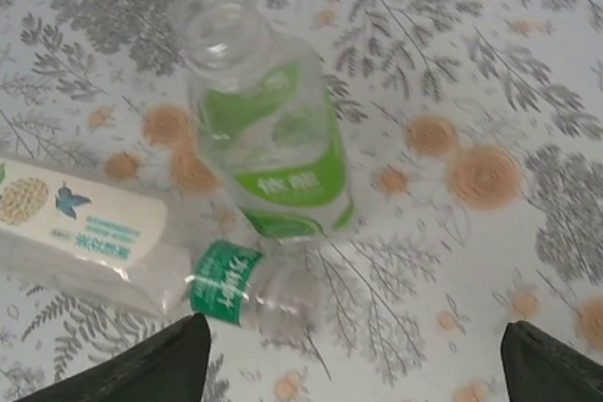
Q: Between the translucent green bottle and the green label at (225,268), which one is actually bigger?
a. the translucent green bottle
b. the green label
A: a. the translucent green bottle
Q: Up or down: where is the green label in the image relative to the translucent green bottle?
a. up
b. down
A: b. down
